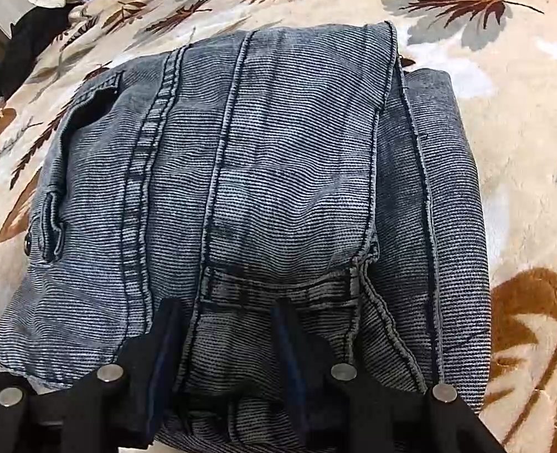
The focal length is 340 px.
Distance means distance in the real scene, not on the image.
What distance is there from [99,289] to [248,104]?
0.317ft

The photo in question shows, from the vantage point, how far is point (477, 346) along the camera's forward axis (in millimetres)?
93

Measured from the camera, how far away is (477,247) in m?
0.109

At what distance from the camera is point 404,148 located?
5.20 inches

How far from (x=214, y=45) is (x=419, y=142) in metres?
0.105

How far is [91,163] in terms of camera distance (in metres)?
0.132

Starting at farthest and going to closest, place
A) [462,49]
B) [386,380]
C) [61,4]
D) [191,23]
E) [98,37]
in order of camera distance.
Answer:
1. [61,4]
2. [98,37]
3. [191,23]
4. [462,49]
5. [386,380]

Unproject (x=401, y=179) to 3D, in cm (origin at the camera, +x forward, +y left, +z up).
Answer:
(12.7, -4.9, 1.8)

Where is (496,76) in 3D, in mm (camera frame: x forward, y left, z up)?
(166, -142, 90)

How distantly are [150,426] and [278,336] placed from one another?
46mm

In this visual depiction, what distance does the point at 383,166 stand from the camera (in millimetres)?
132

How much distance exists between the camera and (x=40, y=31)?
0.623 m

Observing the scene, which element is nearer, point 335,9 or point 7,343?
point 7,343

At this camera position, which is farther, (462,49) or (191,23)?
(191,23)

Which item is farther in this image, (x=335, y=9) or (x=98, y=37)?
(x=98, y=37)

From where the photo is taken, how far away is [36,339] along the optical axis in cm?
11.7

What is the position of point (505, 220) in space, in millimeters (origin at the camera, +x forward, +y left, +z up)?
(126, -101, 2)

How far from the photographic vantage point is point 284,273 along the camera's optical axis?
11.6 centimetres

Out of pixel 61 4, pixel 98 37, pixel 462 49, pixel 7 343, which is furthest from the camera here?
pixel 61 4

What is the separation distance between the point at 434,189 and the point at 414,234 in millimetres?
21

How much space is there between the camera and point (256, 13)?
316 millimetres

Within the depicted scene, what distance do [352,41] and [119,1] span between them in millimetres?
696

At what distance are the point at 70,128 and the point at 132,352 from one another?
127 mm
